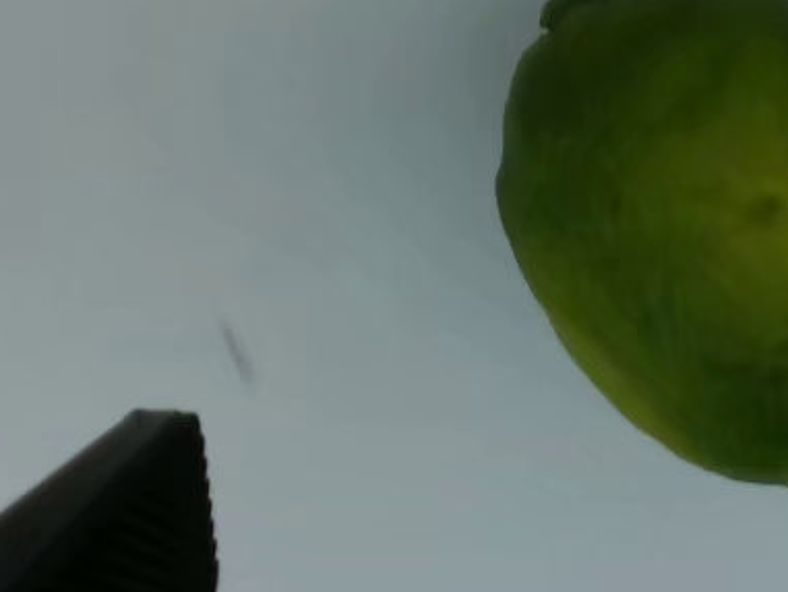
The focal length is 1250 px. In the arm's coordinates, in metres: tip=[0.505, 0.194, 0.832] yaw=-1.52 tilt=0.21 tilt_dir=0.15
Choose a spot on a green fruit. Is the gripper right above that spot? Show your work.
Green fruit: at (710, 203)
Where the gripper would land: (613, 292)
Error right in the picture: about 0.013 m
Error up in the picture: about 0.012 m
Picture right, in the arm's axes = (cos(yaw), sin(yaw)) = (cos(-1.52), sin(-1.52)) = (0.051, -0.999)
Picture up, in the arm's axes = (-sin(yaw), cos(yaw)) = (0.999, 0.051)
Move = error right * picture right + error up * picture up = 0.013 * (0.051, -0.999) + 0.012 * (0.999, 0.051) = (0.013, -0.012) m
New position = tip + move = (0.505, 0.194) + (0.013, -0.012) = (0.518, 0.182) m
Length of the move = sqrt(0.013^2 + (-0.012)^2) = 0.018 m
Lined up (within 0.02 m)? 0.018 < 0.02, so yes
